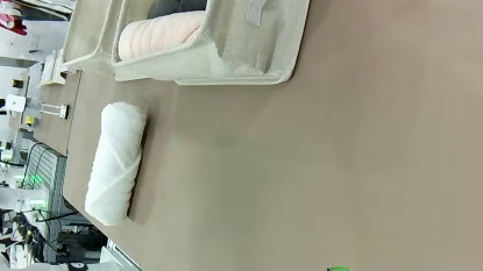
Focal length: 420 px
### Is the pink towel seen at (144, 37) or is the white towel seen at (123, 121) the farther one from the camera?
the white towel

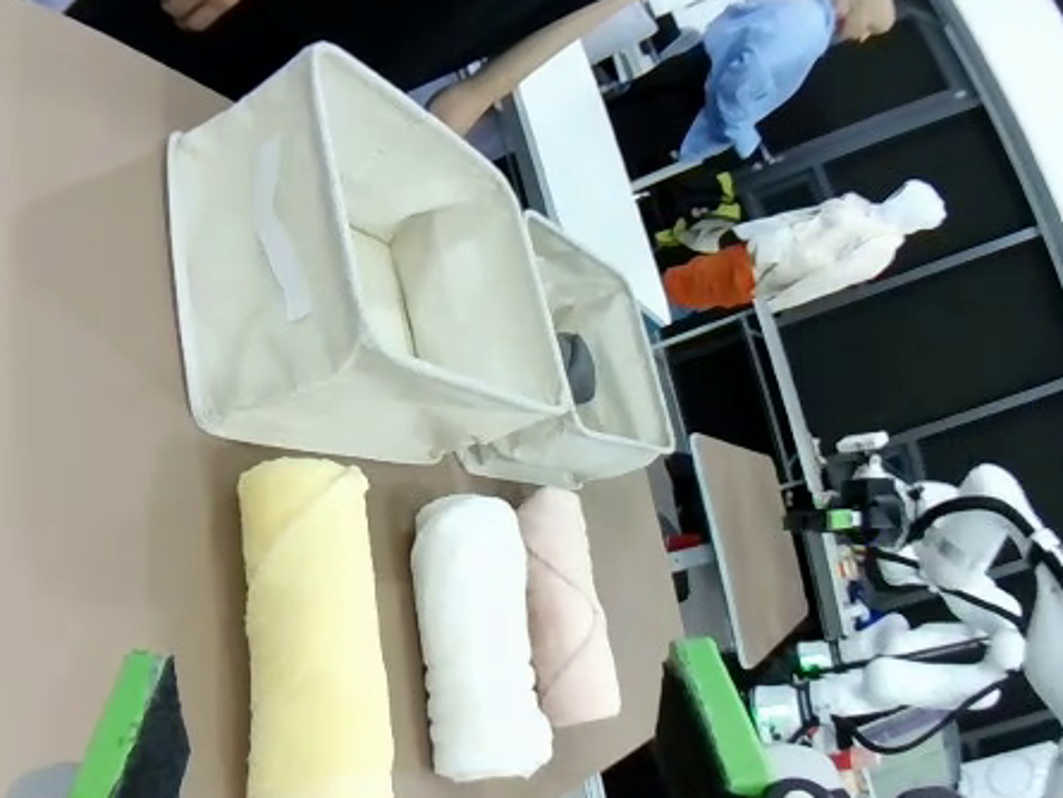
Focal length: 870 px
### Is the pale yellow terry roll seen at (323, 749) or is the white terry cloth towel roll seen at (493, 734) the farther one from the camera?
the white terry cloth towel roll

